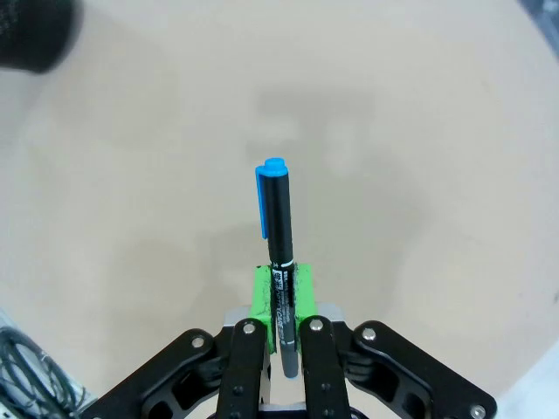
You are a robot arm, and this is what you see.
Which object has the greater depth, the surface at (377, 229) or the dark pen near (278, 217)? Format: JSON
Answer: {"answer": "surface at (377, 229)"}
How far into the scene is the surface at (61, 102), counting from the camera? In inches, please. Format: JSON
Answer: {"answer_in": 7.9}
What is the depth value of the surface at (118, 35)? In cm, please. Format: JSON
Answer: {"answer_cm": 18.6}
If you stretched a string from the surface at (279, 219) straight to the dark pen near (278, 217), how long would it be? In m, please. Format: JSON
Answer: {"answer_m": 0.001}
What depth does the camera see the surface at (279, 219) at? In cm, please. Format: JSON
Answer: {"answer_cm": 11.5}
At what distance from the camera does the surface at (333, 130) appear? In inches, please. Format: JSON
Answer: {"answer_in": 8.2}
